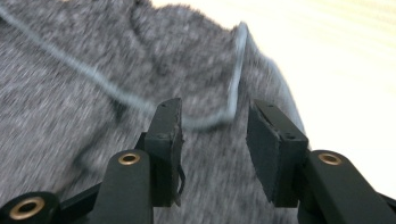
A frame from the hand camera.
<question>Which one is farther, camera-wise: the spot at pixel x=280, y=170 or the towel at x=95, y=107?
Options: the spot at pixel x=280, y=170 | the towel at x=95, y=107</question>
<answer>the towel at x=95, y=107</answer>
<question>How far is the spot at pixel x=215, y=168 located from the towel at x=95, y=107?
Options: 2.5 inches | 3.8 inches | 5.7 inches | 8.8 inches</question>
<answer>3.8 inches</answer>
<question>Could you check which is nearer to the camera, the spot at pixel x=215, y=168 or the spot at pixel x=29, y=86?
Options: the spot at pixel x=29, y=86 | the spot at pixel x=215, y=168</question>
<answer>the spot at pixel x=215, y=168</answer>
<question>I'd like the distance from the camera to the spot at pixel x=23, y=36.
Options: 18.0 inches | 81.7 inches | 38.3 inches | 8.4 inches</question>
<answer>8.4 inches</answer>
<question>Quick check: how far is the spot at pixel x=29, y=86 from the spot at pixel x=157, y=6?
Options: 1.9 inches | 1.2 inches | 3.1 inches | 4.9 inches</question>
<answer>4.9 inches</answer>
